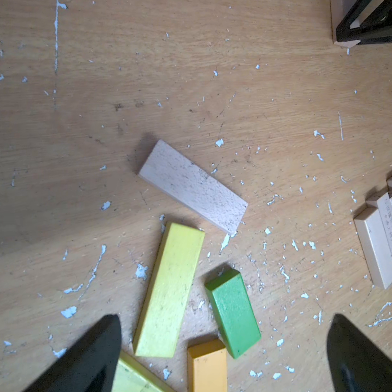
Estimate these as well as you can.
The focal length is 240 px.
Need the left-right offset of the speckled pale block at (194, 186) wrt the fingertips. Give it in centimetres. Left: 1.8 cm.
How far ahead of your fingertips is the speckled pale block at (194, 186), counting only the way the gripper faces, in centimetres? 10.8 cm.
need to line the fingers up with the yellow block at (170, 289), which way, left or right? Left.
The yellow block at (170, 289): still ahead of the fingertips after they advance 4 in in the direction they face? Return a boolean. False
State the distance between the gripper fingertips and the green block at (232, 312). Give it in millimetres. 115 mm.
